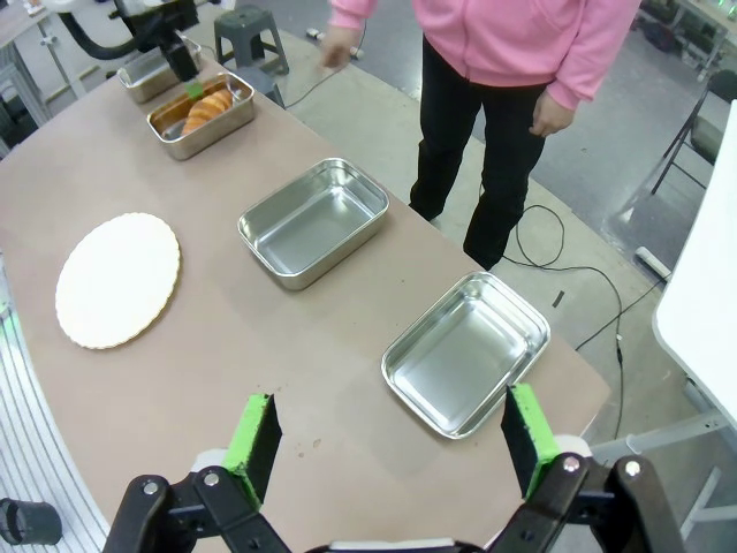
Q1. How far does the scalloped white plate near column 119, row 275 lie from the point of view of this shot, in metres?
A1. Approximately 0.541m.

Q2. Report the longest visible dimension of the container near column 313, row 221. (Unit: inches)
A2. Around 7.5in, longest side.

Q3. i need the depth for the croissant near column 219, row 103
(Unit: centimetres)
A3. Looks like 66.9cm.

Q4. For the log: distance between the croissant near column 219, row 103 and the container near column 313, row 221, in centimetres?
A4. 31.5cm

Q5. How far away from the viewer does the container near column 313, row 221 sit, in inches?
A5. Somewhere near 23.3in.

